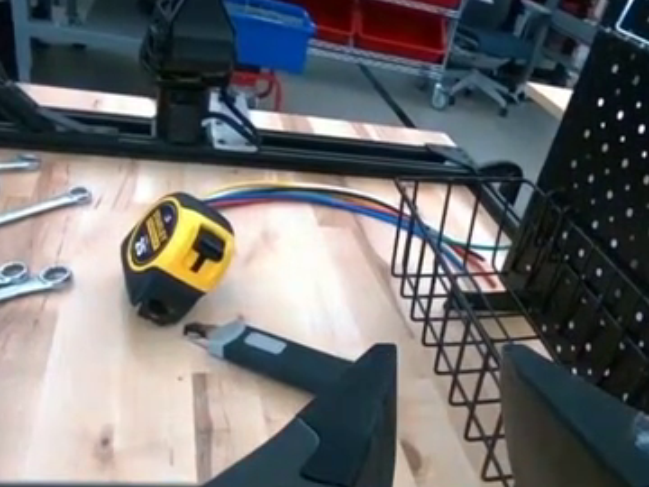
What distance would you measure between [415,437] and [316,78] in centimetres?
348.0

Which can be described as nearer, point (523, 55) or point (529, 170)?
point (529, 170)

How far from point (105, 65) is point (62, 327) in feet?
8.97

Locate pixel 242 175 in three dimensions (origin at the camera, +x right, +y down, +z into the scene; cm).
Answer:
(-9.0, -7.6, 67.6)

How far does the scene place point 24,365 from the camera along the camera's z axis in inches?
15.60

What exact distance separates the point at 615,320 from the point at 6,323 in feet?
1.38

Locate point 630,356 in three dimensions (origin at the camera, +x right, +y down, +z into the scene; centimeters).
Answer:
(20.4, 7.5, 36.6)

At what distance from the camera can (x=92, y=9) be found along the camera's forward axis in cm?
267.7

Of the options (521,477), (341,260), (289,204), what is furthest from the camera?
(289,204)

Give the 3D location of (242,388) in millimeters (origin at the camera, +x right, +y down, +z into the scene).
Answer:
(-55, 100, 408)

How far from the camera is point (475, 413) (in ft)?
1.38

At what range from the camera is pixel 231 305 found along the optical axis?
48.2cm

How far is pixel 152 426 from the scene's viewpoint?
37.1 cm

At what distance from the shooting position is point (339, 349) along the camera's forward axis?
1.503 feet

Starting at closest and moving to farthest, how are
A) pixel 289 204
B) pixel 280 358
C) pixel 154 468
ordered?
pixel 154 468, pixel 280 358, pixel 289 204

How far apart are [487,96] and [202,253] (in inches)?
161.37

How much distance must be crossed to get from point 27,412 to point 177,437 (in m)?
0.09

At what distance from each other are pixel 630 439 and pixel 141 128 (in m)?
0.69

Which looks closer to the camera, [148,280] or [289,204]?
[148,280]

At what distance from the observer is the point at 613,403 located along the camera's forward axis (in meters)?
0.07

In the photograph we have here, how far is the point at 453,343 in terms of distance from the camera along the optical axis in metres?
0.47

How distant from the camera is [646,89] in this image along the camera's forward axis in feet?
1.22
